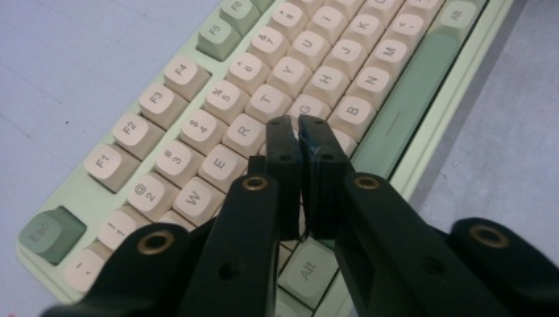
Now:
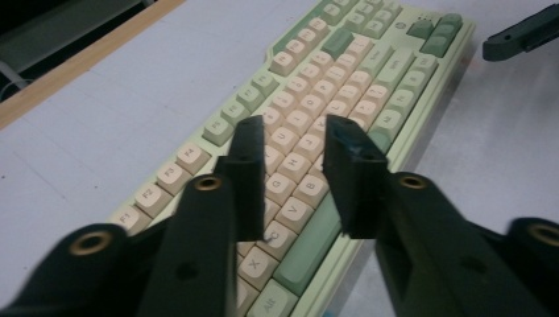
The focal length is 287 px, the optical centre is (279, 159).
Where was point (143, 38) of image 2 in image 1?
out of view
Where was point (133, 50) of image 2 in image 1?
out of view
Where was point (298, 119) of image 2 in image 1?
[329, 19]
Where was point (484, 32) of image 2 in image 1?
out of view
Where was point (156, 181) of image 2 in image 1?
[140, 111]
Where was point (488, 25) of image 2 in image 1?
out of view
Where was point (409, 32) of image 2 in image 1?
out of view
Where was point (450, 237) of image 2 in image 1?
on the gripper
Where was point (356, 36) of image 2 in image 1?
out of view
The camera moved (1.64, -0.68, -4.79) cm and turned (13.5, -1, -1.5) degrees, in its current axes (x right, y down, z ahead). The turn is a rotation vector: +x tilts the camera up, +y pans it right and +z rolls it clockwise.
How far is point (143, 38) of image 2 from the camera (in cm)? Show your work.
Same point in image 1: out of view, so can't triangulate
Estimated depth ≈ 38.0 cm
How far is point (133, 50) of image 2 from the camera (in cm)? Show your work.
Same point in image 1: out of view, so can't triangulate
Estimated depth ≈ 36.6 cm
